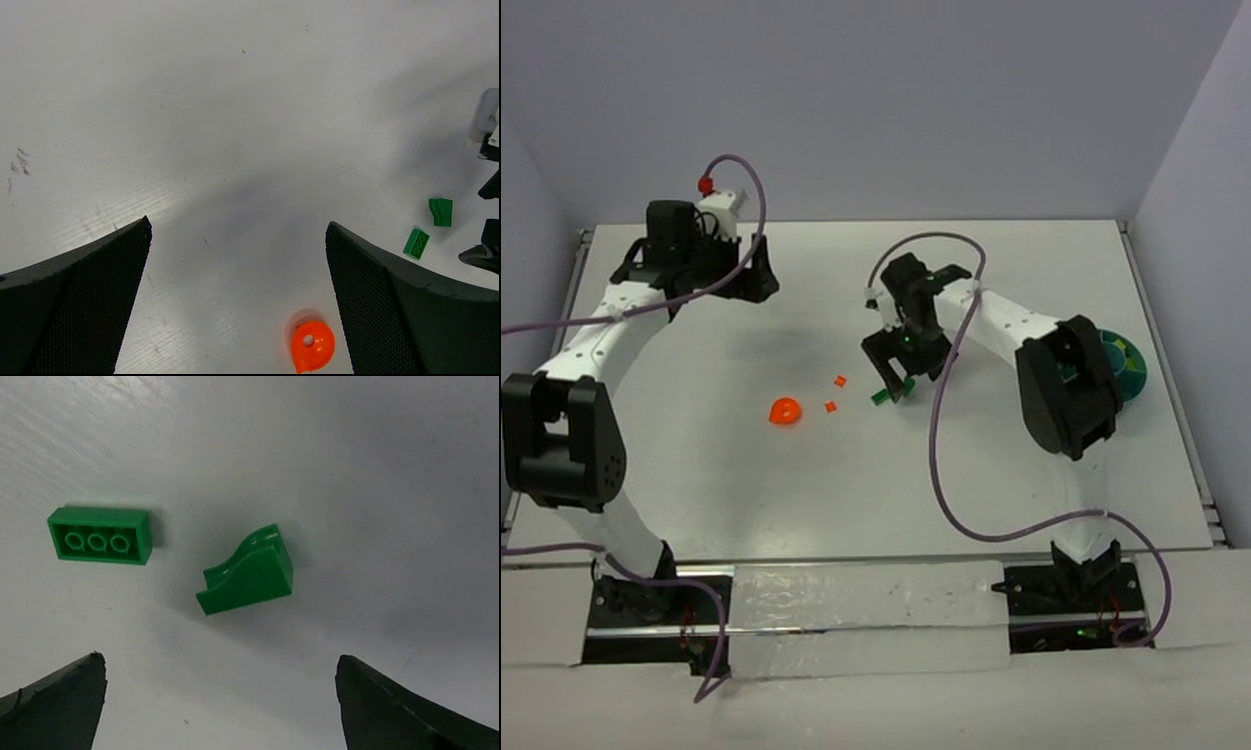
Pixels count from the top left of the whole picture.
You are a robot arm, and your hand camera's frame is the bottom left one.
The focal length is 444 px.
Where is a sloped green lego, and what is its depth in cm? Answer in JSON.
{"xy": [248, 573], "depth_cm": 14.3}
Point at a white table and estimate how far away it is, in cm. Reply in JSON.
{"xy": [450, 442], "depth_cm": 12.3}
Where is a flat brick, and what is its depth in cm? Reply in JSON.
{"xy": [99, 536], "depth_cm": 14.6}
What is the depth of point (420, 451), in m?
0.126
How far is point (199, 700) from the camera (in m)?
0.209
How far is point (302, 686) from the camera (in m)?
0.194
